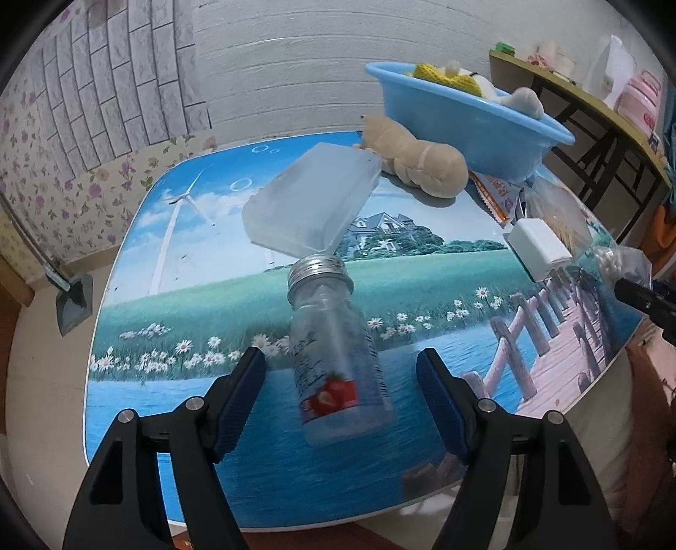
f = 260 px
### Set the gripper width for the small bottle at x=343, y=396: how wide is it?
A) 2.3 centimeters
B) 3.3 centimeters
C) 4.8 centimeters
B)

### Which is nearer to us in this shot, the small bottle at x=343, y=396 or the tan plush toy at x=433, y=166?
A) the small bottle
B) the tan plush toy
A)

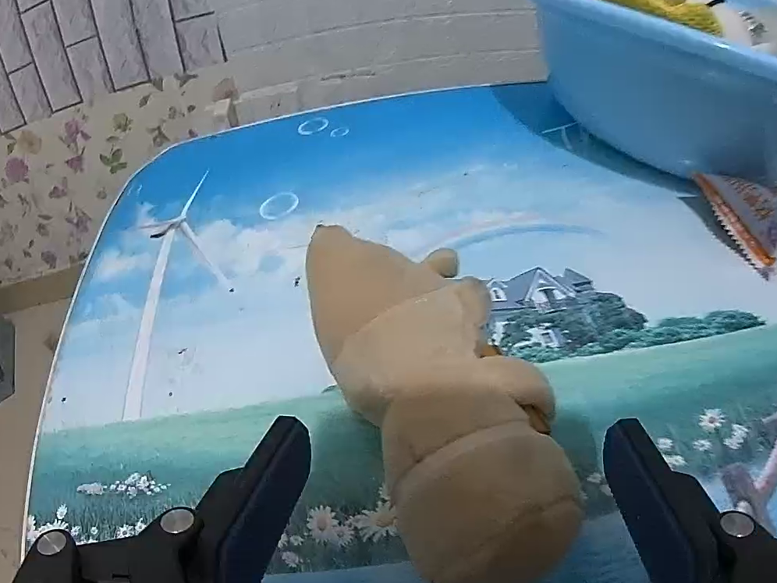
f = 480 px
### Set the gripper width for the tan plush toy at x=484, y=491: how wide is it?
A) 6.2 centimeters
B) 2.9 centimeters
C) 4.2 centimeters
C)

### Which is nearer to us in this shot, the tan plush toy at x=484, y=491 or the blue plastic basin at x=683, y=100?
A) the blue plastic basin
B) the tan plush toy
B)

